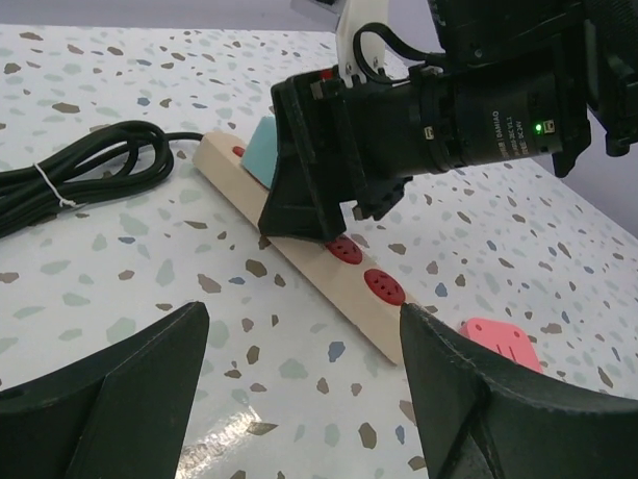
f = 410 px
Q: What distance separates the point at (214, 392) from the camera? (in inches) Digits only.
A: 9.6
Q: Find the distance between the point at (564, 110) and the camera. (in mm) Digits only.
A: 191
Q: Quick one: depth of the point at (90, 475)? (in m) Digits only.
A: 0.073
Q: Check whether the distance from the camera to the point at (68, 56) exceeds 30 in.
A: no
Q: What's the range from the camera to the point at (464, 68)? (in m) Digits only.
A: 0.202
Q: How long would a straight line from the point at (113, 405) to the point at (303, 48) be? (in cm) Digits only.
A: 66.6
